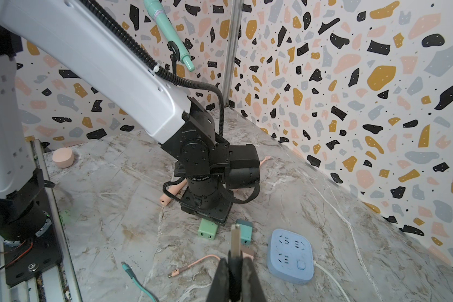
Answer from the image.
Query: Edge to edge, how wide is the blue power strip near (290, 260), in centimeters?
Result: 10.5
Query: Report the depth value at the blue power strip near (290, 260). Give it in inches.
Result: 15.7
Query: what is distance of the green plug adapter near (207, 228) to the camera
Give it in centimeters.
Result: 42.1
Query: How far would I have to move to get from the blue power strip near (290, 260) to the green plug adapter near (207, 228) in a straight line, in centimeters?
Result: 19.2
